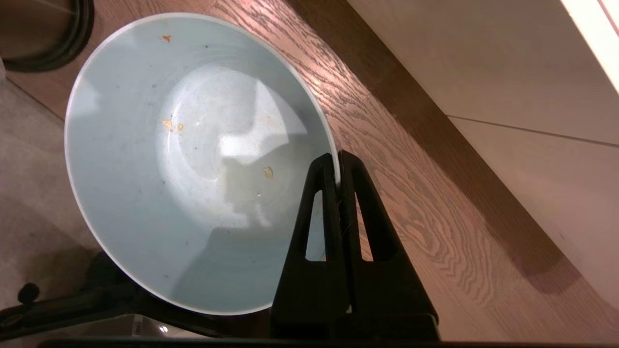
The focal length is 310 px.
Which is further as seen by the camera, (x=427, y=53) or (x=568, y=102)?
(x=427, y=53)

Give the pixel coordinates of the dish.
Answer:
(193, 159)

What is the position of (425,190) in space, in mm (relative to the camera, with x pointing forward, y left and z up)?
(689, -256, -33)

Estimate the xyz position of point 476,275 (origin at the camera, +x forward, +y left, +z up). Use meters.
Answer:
(0.758, -0.409, -0.246)

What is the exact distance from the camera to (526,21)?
0.778ft

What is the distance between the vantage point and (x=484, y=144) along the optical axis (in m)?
0.495

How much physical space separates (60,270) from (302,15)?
705 millimetres

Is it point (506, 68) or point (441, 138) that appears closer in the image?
point (506, 68)

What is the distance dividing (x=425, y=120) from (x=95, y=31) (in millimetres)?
647

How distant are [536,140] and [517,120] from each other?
1.31 inches

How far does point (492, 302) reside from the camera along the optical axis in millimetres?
783

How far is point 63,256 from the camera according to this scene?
0.628 m

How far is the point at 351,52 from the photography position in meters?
0.602

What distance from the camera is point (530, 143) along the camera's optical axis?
37.5 cm

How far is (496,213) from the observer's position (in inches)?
28.32

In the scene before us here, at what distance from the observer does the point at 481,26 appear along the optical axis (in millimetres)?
281

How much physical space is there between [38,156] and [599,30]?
798 mm

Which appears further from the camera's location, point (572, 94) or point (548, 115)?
point (548, 115)
